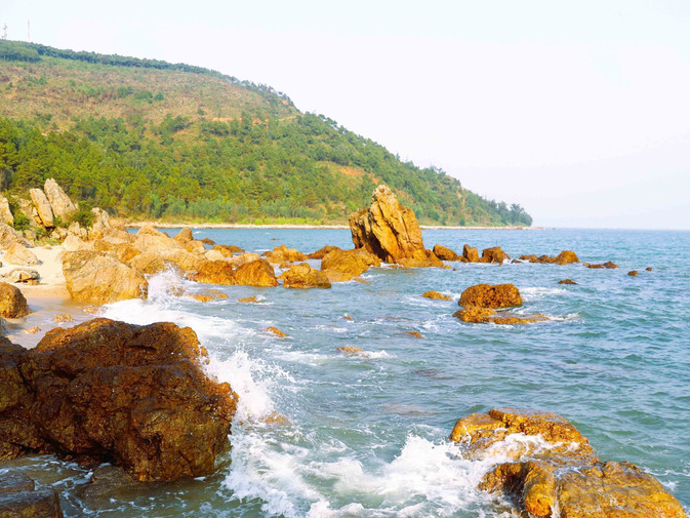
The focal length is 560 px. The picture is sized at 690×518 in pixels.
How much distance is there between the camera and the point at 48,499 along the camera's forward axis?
5832 mm

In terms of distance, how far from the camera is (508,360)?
15713 mm

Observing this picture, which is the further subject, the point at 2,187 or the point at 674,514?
the point at 2,187

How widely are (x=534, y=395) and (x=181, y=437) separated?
811 centimetres

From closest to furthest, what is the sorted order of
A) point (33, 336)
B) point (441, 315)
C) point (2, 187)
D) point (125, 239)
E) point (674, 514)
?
point (674, 514) < point (33, 336) < point (441, 315) < point (125, 239) < point (2, 187)

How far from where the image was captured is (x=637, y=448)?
31.8 ft

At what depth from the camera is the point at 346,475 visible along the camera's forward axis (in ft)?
27.0

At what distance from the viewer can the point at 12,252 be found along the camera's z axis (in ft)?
87.0

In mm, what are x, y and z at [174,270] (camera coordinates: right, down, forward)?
(-9422, 622, 30750)

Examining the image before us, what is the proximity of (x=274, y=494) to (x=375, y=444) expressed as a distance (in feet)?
7.91

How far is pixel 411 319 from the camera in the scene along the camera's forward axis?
21.7 m

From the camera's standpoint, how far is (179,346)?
980 cm

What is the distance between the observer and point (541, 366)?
598 inches

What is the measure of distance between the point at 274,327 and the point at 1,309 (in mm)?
7886

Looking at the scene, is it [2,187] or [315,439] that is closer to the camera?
[315,439]

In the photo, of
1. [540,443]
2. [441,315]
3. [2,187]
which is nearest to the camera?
[540,443]

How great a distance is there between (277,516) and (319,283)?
23.5m

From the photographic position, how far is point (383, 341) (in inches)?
698

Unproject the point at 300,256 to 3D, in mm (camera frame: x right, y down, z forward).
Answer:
(-3701, -177, 46729)

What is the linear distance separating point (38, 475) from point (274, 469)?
3.16 m

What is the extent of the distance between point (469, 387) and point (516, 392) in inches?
41.2

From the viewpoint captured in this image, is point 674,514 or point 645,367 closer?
point 674,514

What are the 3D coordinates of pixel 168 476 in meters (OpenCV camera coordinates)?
(-2.39, 2.95, 7.61)
